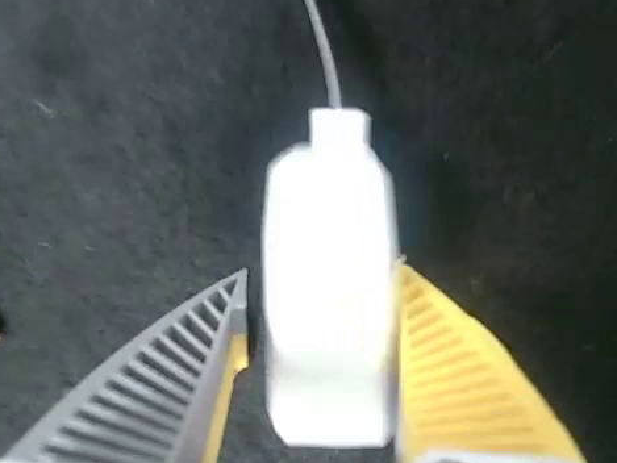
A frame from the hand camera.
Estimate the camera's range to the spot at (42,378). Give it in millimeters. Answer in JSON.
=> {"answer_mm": 138}
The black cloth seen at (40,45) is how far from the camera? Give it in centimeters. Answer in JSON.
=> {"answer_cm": 11.6}
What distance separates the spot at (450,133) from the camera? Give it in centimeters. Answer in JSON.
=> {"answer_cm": 12.0}
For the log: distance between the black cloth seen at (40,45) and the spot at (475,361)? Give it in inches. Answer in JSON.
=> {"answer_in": 3.9}
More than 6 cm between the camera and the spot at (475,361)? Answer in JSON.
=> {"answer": true}
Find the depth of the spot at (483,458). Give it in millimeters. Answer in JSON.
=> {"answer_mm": 79}
